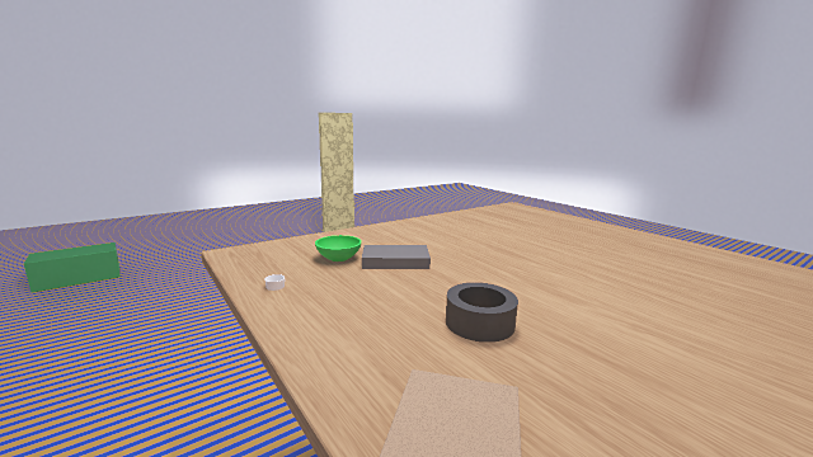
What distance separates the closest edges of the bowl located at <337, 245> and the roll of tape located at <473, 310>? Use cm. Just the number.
29.1

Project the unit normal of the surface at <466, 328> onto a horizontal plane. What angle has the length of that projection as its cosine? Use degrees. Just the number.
0

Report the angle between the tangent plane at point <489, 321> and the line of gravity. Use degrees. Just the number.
0

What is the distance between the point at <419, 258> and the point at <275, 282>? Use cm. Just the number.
30.3

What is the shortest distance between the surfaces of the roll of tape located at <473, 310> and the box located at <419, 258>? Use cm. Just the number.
18.6

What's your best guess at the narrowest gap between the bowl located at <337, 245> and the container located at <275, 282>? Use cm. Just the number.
11.8

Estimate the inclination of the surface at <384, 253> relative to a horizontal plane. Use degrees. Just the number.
2

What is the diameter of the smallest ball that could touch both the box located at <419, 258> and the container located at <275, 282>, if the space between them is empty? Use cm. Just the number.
16.7

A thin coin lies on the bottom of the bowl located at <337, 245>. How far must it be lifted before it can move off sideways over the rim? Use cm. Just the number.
4.0

